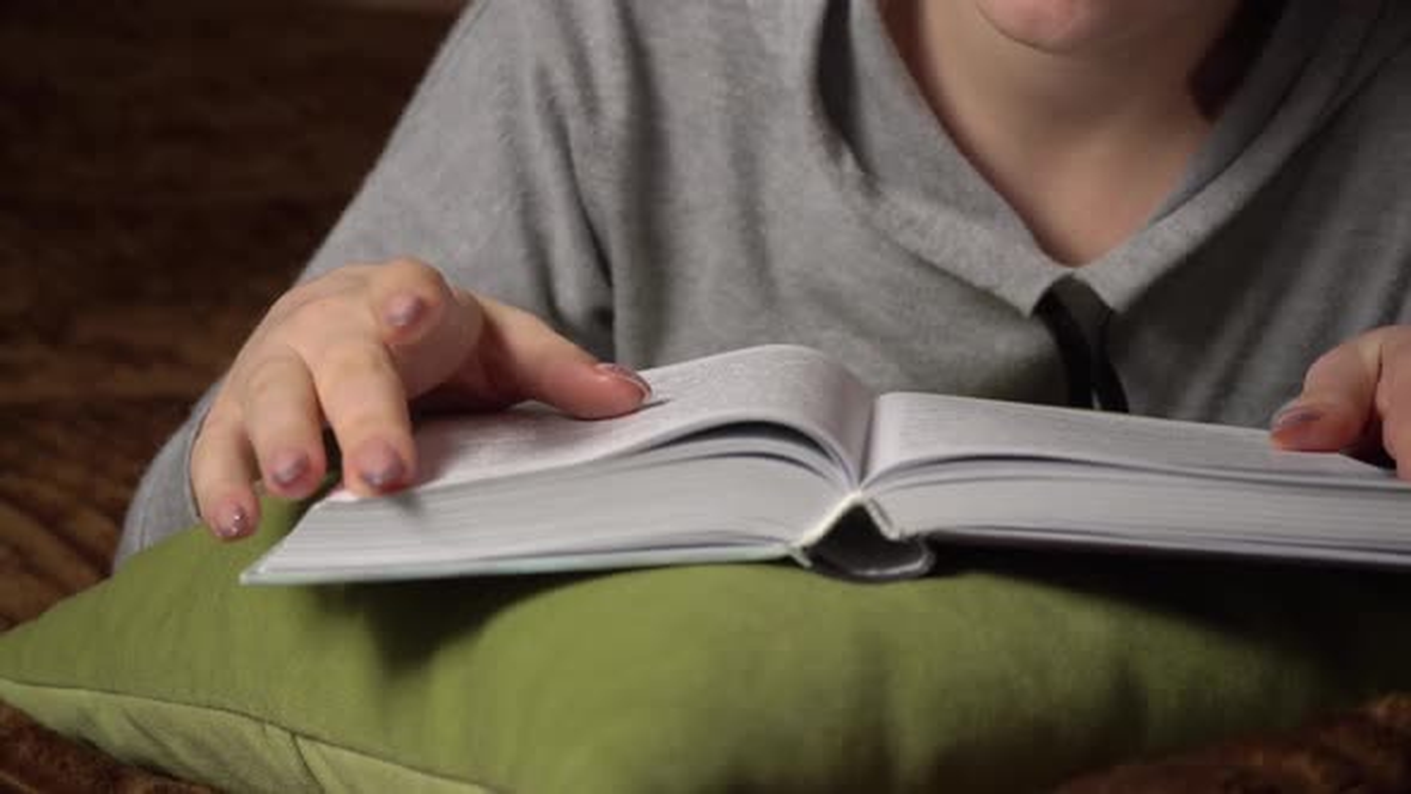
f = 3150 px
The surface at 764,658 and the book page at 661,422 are 0.079 metres apart.
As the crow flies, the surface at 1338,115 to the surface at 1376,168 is 0.022 metres.
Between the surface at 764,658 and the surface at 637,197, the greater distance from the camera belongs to the surface at 637,197.
